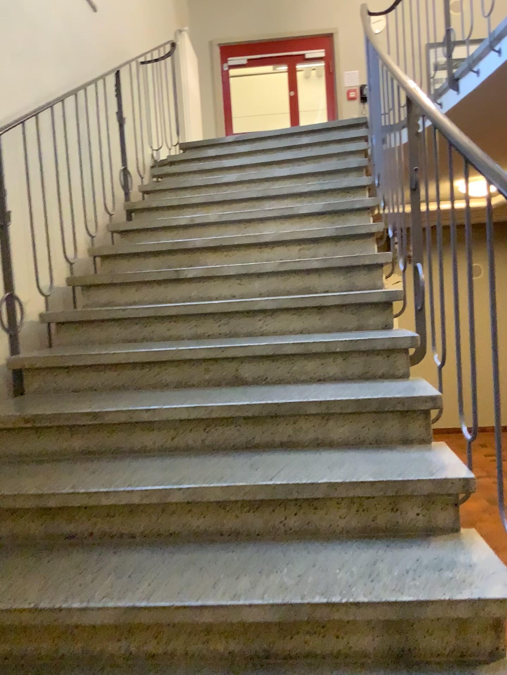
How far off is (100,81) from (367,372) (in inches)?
102

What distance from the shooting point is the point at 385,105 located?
259cm

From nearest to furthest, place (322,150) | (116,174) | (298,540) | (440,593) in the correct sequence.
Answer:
(440,593) → (298,540) → (116,174) → (322,150)

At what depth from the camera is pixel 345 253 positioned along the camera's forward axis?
276 centimetres

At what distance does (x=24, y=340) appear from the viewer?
2498 mm

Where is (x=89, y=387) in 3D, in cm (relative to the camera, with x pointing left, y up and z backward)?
(65, -23, -223)

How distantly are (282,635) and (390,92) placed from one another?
2.22m

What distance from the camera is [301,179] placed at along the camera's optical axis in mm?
3678

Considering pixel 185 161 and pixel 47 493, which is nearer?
pixel 47 493

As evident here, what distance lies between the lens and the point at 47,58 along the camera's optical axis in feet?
10.2

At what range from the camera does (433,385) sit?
5.82ft

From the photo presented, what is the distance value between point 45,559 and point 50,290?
1.61 metres

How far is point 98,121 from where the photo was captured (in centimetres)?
340

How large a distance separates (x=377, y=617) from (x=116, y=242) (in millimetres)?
2649

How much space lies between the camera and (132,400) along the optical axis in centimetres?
208

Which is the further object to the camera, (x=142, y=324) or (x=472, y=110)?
(x=472, y=110)

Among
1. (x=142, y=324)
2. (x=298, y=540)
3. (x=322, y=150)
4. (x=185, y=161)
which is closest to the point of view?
(x=298, y=540)

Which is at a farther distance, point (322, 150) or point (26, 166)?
point (322, 150)

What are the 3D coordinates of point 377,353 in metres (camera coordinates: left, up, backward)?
(-0.48, -0.09, -2.13)

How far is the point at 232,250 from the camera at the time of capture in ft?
9.72

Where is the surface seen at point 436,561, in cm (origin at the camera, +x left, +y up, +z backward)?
(-45, -57, -139)

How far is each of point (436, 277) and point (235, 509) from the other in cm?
92

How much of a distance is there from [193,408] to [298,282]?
0.96 m
